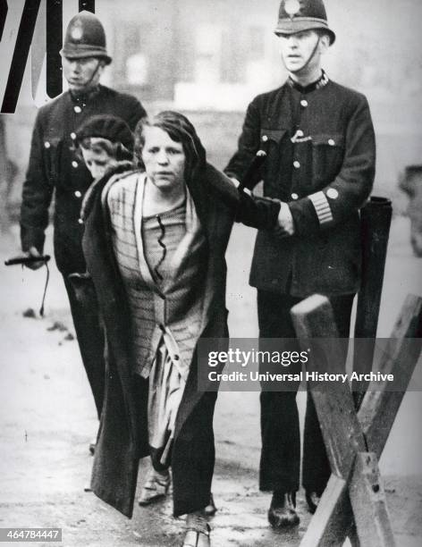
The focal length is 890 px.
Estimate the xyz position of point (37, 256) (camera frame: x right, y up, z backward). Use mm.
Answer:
(-695, 66, -3545)

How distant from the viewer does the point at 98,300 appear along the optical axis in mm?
3529

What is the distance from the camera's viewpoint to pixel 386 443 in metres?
3.68

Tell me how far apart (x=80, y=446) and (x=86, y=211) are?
964 millimetres

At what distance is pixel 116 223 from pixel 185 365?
622 millimetres

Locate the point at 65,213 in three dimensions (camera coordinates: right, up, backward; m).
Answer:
(-0.58, 0.24, -3.52)

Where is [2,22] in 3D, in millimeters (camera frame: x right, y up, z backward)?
(-820, 985, -3484)

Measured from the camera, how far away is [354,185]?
3443 millimetres

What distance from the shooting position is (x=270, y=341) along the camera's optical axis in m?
3.54

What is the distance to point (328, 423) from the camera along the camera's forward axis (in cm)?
321

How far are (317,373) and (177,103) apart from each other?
3.81ft

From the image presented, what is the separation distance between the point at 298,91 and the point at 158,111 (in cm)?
55

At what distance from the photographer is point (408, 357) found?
3.43 m

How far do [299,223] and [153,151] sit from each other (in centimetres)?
63

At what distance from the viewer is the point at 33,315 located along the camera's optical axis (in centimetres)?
357

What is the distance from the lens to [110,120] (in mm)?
3463

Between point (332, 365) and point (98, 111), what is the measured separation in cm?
133

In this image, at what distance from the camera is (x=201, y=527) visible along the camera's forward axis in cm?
355
